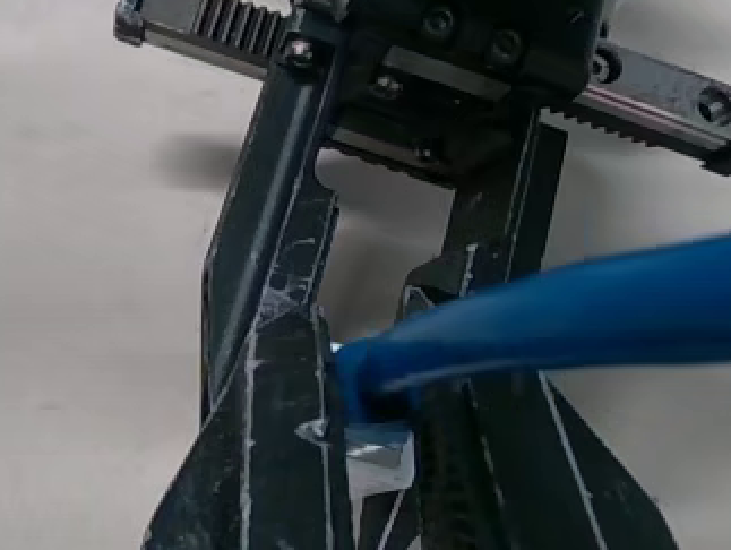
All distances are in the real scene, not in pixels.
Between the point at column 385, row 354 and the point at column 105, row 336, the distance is 87mm.
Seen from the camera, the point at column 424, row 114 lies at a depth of 134mm.
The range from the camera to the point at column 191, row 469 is 70mm.
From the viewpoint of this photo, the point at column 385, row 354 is 77mm away.
